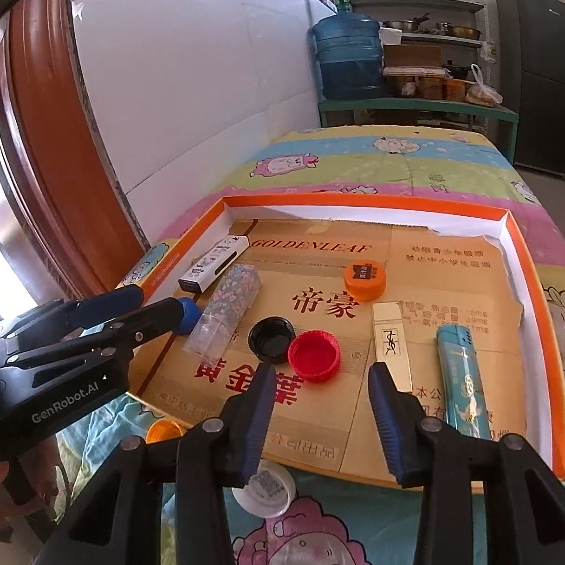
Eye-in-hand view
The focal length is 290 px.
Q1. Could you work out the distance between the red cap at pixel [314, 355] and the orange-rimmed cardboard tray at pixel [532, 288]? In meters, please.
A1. 0.157

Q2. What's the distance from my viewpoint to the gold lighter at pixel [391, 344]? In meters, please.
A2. 0.154

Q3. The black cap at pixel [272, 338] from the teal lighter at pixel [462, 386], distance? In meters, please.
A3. 0.124

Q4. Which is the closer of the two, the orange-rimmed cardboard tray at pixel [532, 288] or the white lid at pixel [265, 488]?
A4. white lid

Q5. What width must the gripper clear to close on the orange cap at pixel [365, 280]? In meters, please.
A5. 0.029

